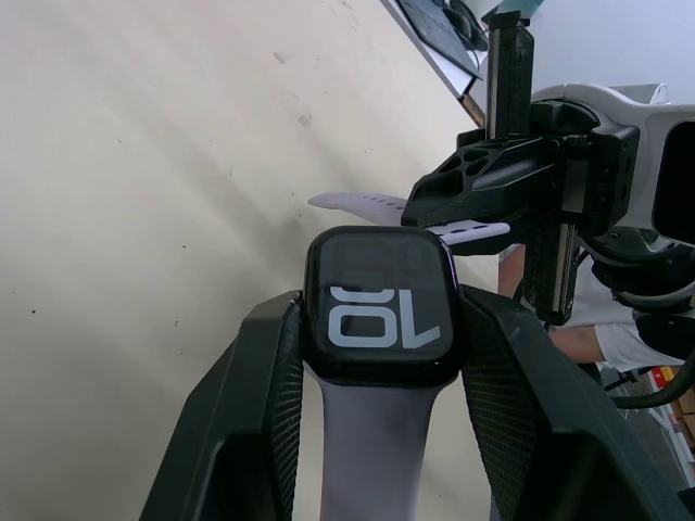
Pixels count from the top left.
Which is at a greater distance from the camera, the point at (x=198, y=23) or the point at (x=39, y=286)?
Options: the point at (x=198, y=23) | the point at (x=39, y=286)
the point at (x=198, y=23)
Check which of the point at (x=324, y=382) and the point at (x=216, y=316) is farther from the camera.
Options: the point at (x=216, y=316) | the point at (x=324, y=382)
the point at (x=216, y=316)
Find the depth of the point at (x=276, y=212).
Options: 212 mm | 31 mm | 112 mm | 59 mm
212 mm
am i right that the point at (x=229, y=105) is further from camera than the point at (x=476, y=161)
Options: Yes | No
Yes
